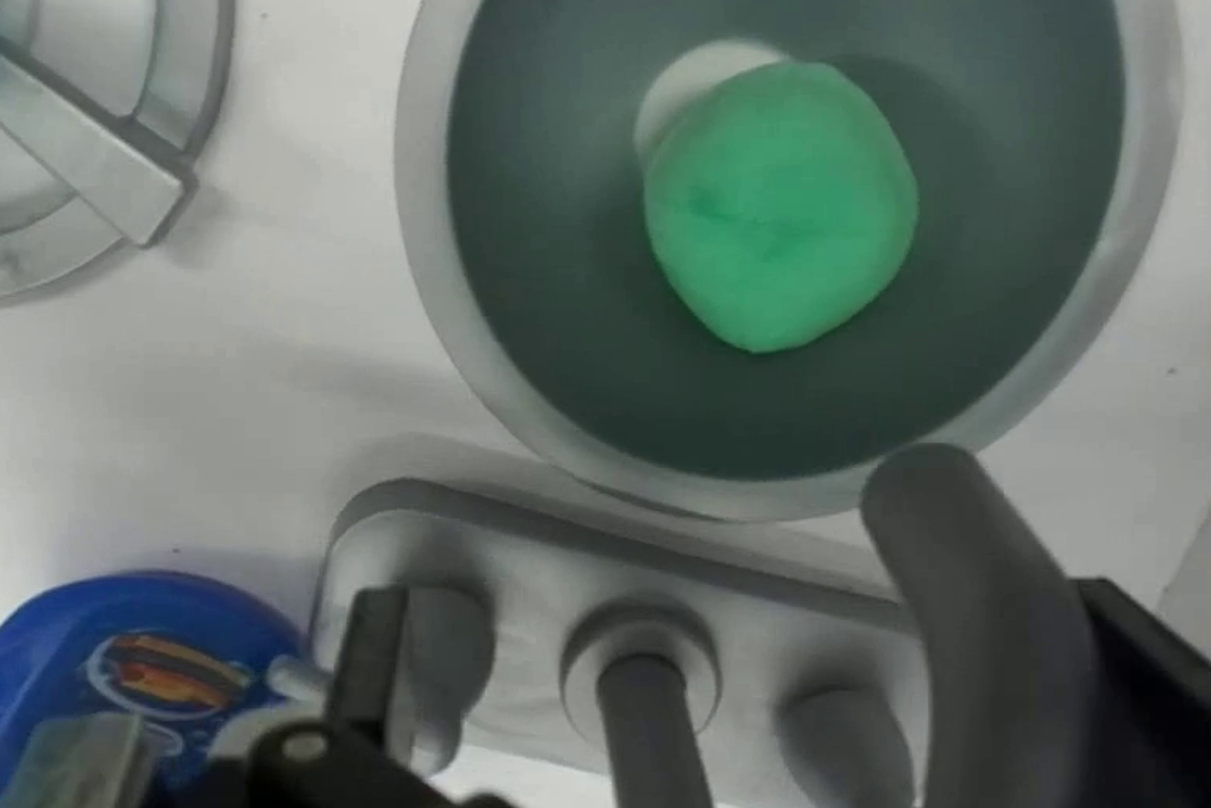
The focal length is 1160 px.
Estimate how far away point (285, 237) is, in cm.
25.5
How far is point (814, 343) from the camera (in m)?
0.272
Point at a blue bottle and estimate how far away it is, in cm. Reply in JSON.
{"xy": [35, 671], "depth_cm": 23.6}
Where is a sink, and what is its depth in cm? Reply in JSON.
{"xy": [422, 192], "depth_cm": 24.7}
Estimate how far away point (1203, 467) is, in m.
0.276
